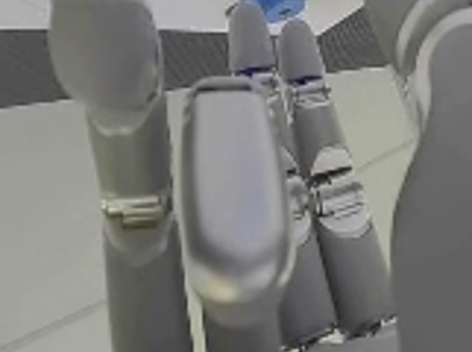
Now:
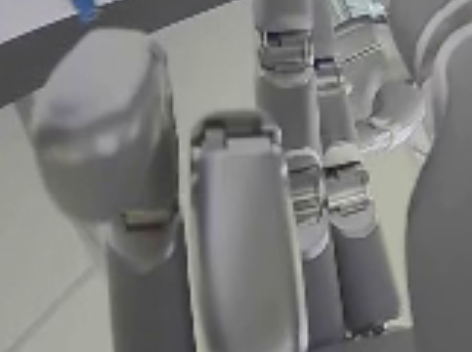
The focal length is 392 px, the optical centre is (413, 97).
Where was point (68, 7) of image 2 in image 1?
[225, 21]
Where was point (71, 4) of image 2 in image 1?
[223, 22]
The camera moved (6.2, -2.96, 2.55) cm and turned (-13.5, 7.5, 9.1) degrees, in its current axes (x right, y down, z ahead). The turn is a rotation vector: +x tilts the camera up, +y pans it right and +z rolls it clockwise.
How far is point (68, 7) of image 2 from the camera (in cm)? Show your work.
Same point in image 1: (225, 21)
Lens distortion: too large to triangulate
Depth ≈ 23.9 cm
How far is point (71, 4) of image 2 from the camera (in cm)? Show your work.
Same point in image 1: (223, 22)
Lens distortion: too large to triangulate
Depth ≈ 23.7 cm
